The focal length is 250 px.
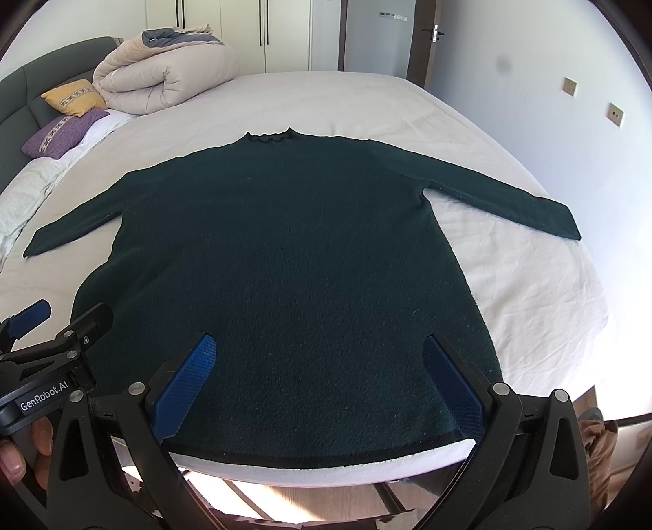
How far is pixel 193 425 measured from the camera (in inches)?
7.17

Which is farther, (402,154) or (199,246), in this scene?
(402,154)

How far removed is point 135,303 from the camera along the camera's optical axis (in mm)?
259

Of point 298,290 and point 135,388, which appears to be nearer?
point 135,388

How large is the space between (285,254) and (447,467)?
309 millimetres

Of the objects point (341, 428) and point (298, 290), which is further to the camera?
point (298, 290)

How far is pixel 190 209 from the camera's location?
377 mm

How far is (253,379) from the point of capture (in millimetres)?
218

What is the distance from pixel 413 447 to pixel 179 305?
291 millimetres

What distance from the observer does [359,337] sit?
9.79 inches

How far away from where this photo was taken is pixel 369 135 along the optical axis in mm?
596

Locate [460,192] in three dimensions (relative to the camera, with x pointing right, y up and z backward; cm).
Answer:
(26.2, 14.0, -40.8)

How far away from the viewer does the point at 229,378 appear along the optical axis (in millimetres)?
217

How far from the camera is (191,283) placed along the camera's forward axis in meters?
0.285

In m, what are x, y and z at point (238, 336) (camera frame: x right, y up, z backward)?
(-0.085, -0.072, -0.245)

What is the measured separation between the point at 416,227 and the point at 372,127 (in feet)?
1.439

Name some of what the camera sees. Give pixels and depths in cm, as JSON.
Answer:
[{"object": "bed", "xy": [529, 285], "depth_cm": 28.8}, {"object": "sweater", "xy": [285, 253], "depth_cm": 31.8}]

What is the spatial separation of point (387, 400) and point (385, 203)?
289 millimetres
